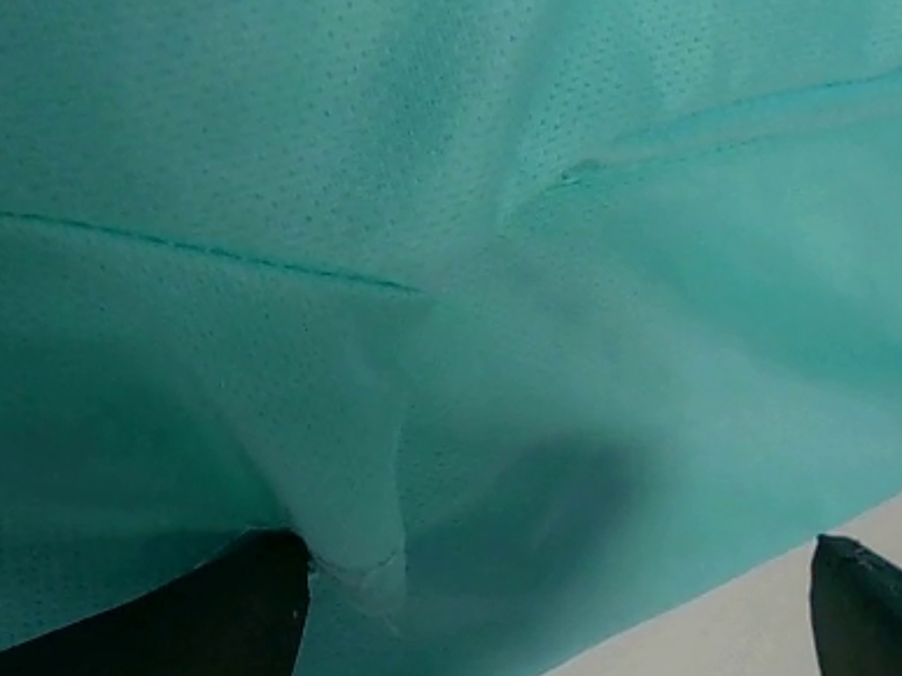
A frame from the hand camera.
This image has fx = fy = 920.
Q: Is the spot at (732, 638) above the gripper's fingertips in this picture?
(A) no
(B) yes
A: A
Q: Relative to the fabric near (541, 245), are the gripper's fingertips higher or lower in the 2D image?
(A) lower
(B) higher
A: A
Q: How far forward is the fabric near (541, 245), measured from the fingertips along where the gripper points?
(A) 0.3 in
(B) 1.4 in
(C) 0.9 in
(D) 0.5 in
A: B
